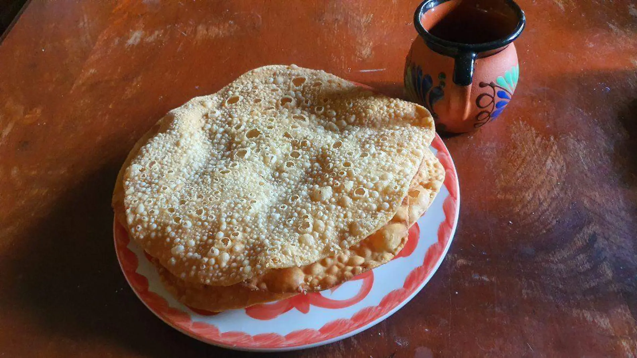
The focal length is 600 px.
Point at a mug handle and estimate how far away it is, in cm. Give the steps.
Position in the image: (464, 81)
Edge pixels: (462, 120), (465, 51)
Size in pixels = sqrt((465 - 462)^2 + (120 - 51)^2) = 69 px
Actual size: about 5.0 cm
Depth = focal length * actual size / size in pixels = 600 * 5.0 / 69 = 43.5 cm
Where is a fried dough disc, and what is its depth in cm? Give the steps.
Position in the image: (271, 175)
Edge pixels: (126, 218), (432, 127)
Size in pixels = sqrt((432 - 126)^2 + (218 - 127)^2) = 319 px
Actual size: about 22.6 cm
Depth = focal length * actual size / size in pixels = 600 * 22.6 / 319 = 42.5 cm
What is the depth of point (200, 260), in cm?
38.9
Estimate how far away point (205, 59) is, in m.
0.635
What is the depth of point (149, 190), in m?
0.423
